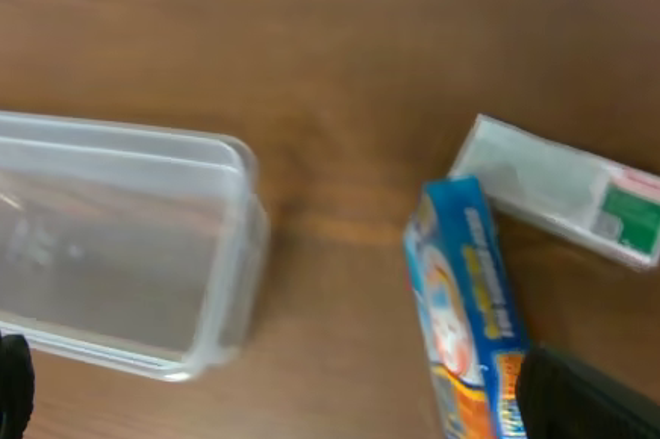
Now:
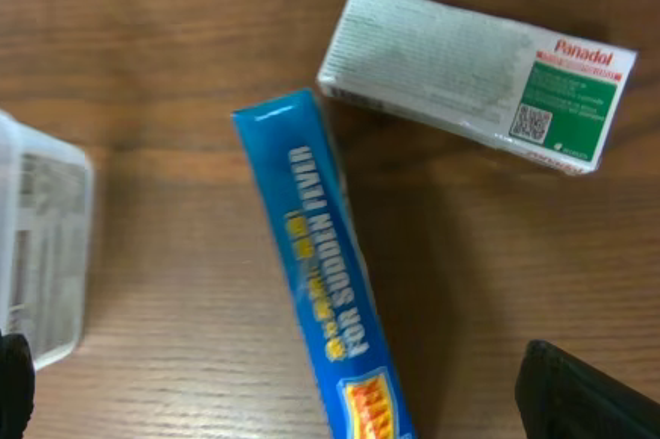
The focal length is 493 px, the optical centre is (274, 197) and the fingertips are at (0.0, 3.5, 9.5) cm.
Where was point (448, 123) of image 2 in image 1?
[544, 217]
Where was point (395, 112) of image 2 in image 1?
[504, 208]
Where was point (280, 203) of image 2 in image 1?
[456, 238]
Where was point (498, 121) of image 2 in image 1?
[581, 220]
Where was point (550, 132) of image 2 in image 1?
[619, 232]
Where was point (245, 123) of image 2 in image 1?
[434, 189]
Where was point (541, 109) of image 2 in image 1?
[613, 216]
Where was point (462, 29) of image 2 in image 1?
[557, 156]
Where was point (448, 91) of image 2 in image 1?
[546, 196]
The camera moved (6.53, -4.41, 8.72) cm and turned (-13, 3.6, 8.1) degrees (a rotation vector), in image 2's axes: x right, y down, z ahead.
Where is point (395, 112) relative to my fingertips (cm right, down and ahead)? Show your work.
Match in image 1: (504, 208)
Lens distortion: small
Corrected for the turn = (504, 208) rotated by (13, -3.6, -8.1) degrees = (464, 65)
Parallax in x = 464 - 395 = 69 px
Pixels from centre = 464 - 274 = 190 px
Depth = (focal length × move right - pixels from centre × move ahead) / parallax = (493 × 6.53 - 190 × 8.72) / 69 = (3219.29 - 1656.8) / 69 = 1562.49 / 69 = 22.6 cm
Right of the camera = (x - centre x) × depth / focal length = (395 - 274) × 22.6 / 493 = 5.5 cm
Down from the camera = (y - centre y) × depth / focal length = (112 - 197) × 22.6 / 493 = -3.9 cm
Offset = (right, down, depth) - fingertips = (5.5, -3.9, 22.6) - (0.0, 3.5, 9.5) = (5.5, -7.4, 13.1) cm
Is that point where the fingertips would close? no
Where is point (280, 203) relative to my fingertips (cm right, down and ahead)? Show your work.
Match in image 1: (456, 238)
Lens distortion: small
Corrected for the turn = (456, 238) rotated by (13, -3.6, -8.1) degrees = (420, 102)
Parallax in x = 420 - 280 = 140 px
Pixels from centre = 420 - 274 = 146 px
Depth = (focal length × move right - pixels from centre × move ahead) / parallax = (493 × 6.53 - 146 × 8.72) / 140 = (3219.29 - 1273.12) / 140 = 1946.17 / 140 = 13.9 cm
Right of the camera = (x - centre x) × depth / focal length = (280 - 274) × 13.9 / 493 = 0.2 cm
Down from the camera = (y - centre y) × depth / focal length = (203 - 197) × 13.9 / 493 = 0.2 cm
Offset = (right, down, depth) - fingertips = (0.2, 0.2, 13.9) - (0.0, 3.5, 9.5) = (0.2, -3.3, 4.4) cm
Is that point where the fingertips would close? no
